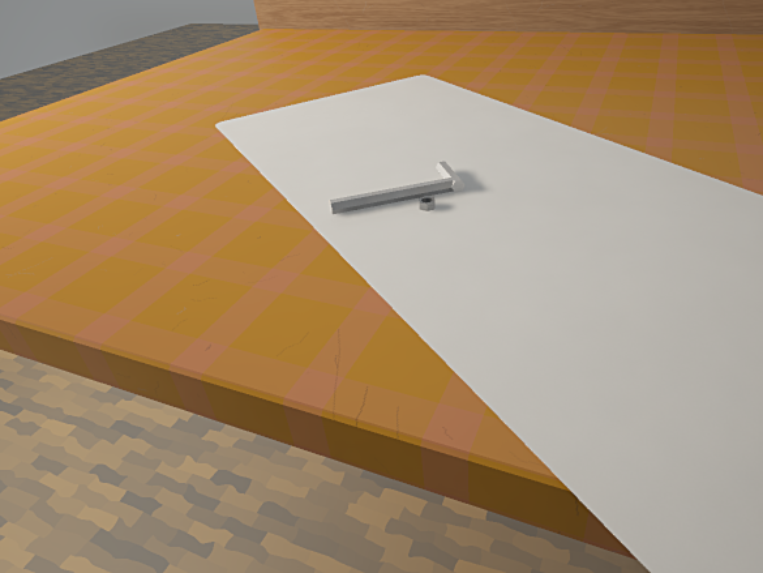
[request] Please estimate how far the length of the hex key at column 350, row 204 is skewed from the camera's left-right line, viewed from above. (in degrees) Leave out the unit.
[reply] 13
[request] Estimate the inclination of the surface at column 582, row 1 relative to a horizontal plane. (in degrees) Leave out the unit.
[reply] 90
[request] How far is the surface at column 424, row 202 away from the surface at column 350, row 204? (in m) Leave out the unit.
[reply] 0.05
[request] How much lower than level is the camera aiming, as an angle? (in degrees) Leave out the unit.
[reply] 36
